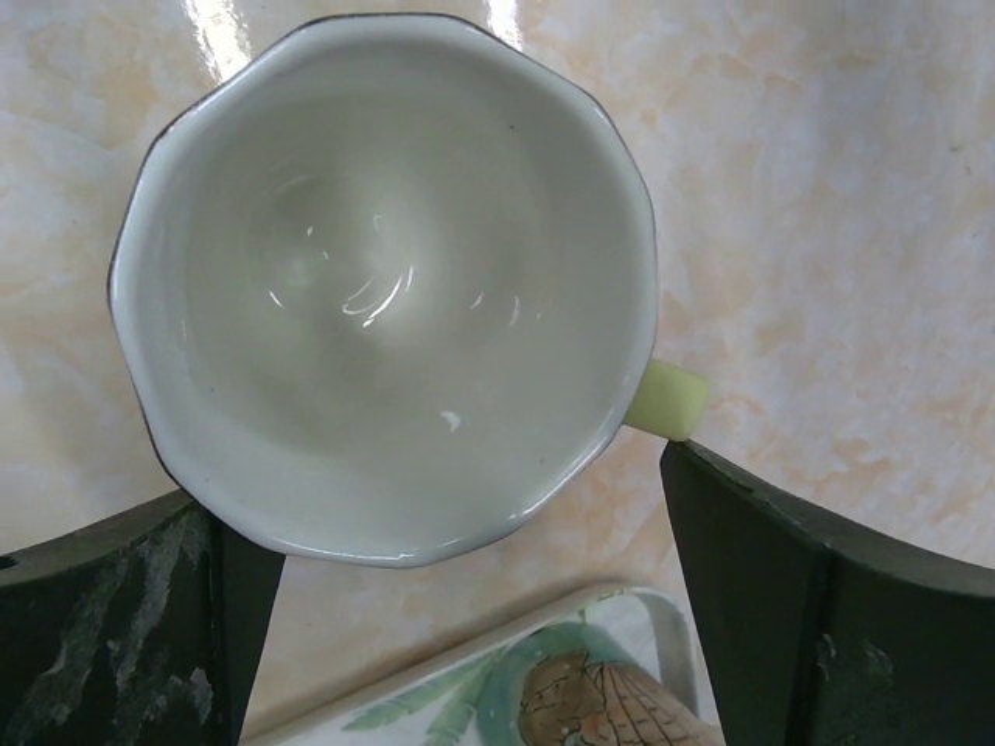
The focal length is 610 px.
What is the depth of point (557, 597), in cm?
26.4
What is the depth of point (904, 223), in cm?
27.8
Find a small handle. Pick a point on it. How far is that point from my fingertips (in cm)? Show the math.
Where the fingertips would meet: pixel (482, 460), depth ≈ 14.9 cm
Small handle: pixel (669, 404), depth ≈ 12.4 cm
Forward = object depth - fingertip depth = 12.4 - 14.9 = -2.5 cm
Right of the fingertips ≈ 3.9 cm
Down from the fingertips ≈ -1.5 cm
Total distance = sqrt(forward^2 + right^2 + down^2) = sqrt((-2.5)^2 + 3.9^2 + (-1.5)^2) = 4.9 cm
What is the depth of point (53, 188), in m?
0.162
